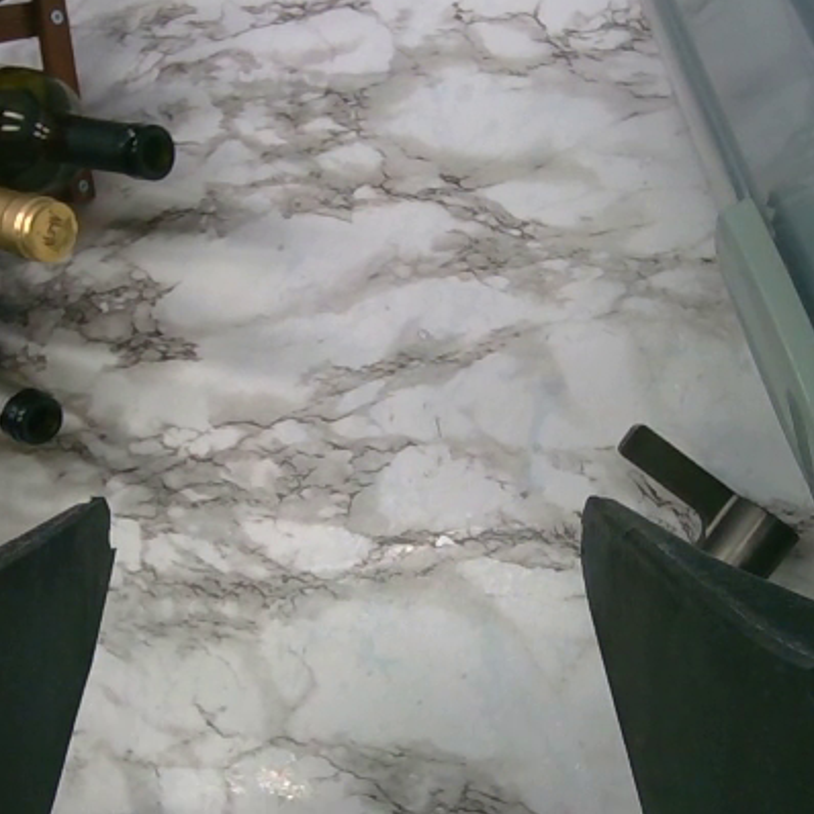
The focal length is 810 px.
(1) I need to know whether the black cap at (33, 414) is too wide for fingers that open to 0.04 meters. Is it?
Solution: no
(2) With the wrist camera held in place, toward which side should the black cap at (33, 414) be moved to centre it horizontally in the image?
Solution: right
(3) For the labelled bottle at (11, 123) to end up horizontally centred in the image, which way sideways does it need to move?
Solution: right
